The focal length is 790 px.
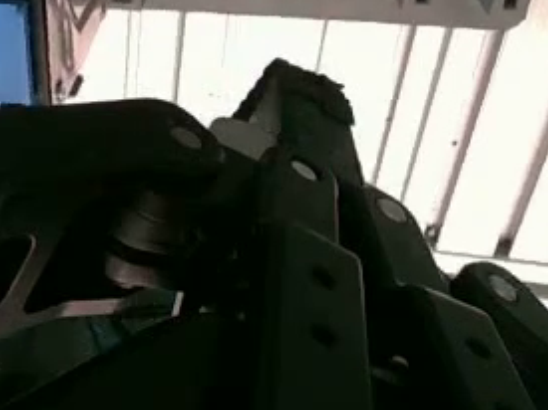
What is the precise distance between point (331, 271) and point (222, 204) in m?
0.022

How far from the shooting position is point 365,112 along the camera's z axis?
37.7 centimetres

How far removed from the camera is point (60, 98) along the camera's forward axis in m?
0.202

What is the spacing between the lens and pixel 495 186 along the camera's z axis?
1.323 ft

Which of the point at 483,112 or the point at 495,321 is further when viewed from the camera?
the point at 483,112

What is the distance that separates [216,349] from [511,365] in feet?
0.125

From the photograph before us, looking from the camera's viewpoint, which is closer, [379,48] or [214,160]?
[214,160]

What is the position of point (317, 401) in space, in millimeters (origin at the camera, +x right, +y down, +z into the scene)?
(4, 19, 78)

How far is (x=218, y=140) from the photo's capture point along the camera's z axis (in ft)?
0.392

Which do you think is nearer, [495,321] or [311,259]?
[311,259]

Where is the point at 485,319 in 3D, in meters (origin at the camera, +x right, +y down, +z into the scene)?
(0.028, 0.015, 0.109)

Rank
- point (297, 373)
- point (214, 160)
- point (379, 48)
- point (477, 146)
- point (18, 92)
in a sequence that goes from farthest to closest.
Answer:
1. point (477, 146)
2. point (379, 48)
3. point (18, 92)
4. point (214, 160)
5. point (297, 373)

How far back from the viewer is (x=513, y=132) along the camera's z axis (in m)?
0.385

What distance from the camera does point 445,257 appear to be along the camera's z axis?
0.429m

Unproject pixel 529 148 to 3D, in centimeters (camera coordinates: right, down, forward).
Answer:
(12.5, -2.8, 39.1)

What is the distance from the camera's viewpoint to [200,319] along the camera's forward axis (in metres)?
0.092

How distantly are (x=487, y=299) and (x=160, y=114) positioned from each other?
0.187 feet

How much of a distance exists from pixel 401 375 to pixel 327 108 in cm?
7.5

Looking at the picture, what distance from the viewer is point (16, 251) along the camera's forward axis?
0.319 feet

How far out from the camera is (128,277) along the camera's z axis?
112 millimetres

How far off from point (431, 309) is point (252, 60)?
0.269 m

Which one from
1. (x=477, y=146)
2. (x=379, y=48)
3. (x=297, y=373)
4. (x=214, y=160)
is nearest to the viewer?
(x=297, y=373)

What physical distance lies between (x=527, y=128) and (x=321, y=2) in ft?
0.403
